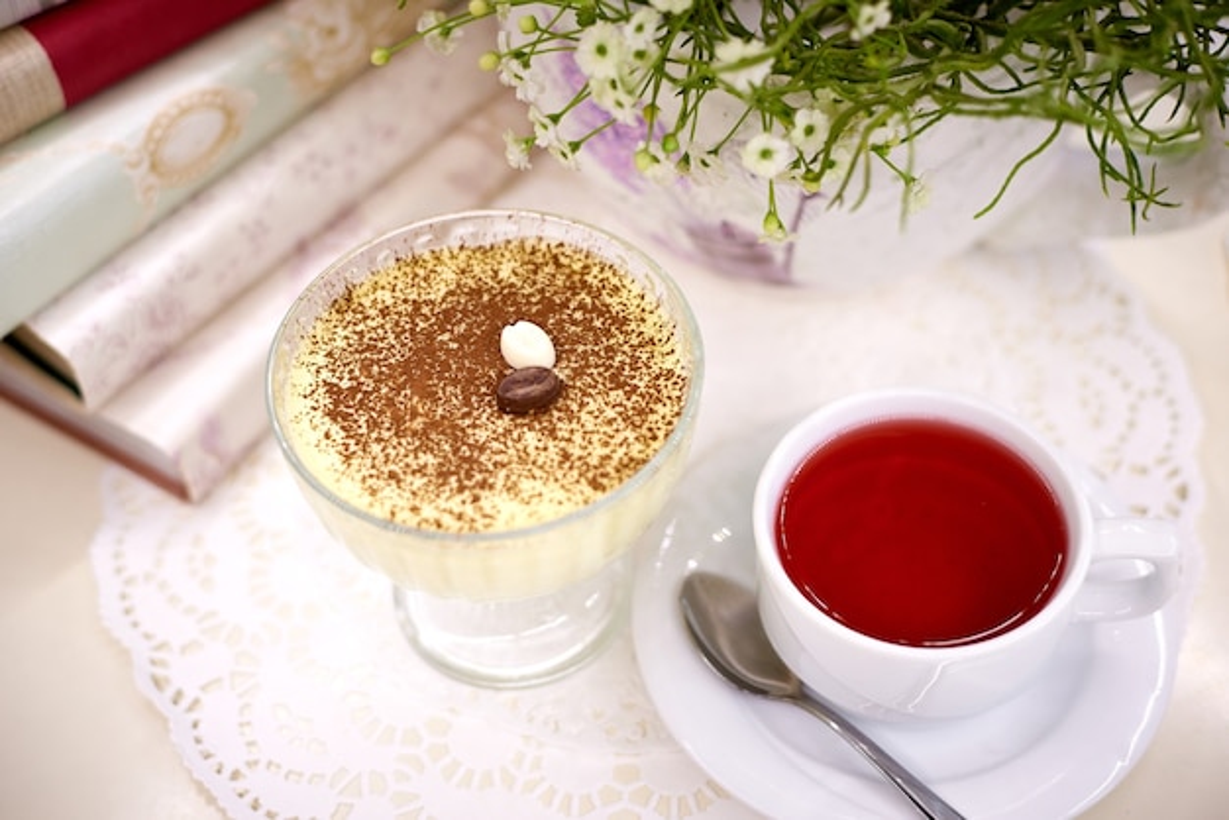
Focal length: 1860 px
Operator: Camera distance of the red tea at (921, 532)?
Robot: 0.474m
Operator: Can you tell if the white teacup at (941, 522) is more than 0.8m away from the camera? Return a boolean.
Robot: false
Operator: How much distance separates the camera from the glass dessert bowl at (491, 426)?
Robot: 0.469m
Operator: Camera-to-cup handle at (1129, 569) range?
Robot: 0.478m
Operator: If I'm looking through this camera, how far away is the spot at (140, 283)?
Robot: 0.526m
